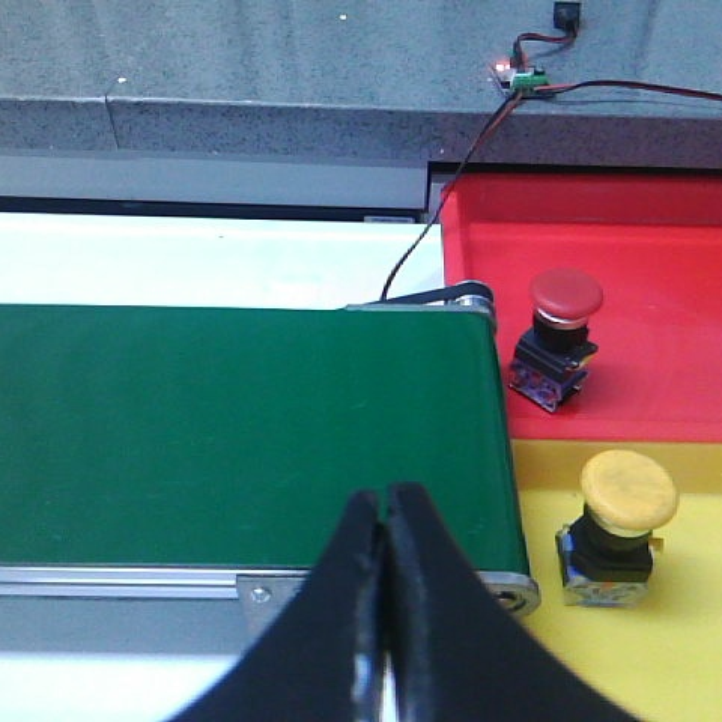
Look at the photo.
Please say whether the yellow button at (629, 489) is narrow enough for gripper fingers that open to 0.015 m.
No

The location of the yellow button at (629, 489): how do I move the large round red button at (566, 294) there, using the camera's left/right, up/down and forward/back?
Right by 0.003 m, then down by 0.084 m, then back by 0.089 m

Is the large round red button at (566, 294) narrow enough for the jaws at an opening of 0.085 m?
Yes

